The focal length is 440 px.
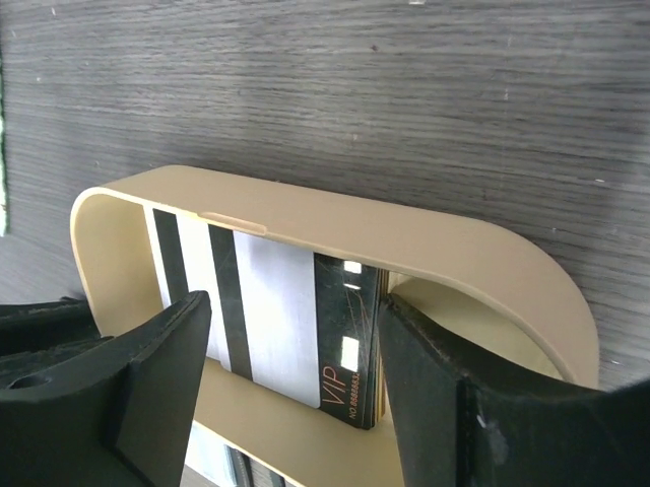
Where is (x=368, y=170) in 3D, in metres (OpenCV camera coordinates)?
(0.014, -0.023, 0.142)

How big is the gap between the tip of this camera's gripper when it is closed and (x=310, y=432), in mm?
61

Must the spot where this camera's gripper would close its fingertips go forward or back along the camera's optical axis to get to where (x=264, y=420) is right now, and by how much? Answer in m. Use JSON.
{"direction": "forward", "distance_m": 0.030}

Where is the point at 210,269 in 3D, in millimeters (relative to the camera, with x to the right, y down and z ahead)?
(-47, 11, 179)

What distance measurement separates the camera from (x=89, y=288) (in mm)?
184

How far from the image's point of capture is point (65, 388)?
0.07 m

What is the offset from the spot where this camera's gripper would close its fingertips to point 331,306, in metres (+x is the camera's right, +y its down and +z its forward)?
(0.014, 0.002, 0.006)

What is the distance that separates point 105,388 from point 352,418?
122mm

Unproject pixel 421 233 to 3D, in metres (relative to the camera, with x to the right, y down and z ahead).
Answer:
(0.026, -0.003, 0.119)

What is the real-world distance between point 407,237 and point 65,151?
0.677ft

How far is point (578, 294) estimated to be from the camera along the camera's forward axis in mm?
121

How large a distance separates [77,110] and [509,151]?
7.89 inches

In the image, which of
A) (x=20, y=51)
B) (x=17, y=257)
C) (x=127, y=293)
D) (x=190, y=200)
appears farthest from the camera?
(x=17, y=257)

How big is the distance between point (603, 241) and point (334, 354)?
9.3 centimetres

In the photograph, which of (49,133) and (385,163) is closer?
(385,163)

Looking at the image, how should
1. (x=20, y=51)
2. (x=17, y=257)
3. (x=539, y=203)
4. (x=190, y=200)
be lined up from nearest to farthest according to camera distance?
(x=539, y=203) < (x=190, y=200) < (x=20, y=51) < (x=17, y=257)

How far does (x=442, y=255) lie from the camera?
0.357 feet

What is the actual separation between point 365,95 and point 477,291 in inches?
2.71

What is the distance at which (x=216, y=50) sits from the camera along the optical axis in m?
0.15

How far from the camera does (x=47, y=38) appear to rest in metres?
0.20

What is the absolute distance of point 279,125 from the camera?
15.3 centimetres

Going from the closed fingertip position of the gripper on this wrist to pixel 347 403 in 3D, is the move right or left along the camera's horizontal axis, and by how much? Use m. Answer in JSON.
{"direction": "right", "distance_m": 0.021}

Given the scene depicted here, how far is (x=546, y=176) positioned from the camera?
4.56 inches

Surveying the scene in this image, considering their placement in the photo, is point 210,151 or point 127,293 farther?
point 127,293

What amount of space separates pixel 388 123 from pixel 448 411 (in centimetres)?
8.4

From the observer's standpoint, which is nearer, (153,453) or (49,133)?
(153,453)

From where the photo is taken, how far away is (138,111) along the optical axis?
18.8cm
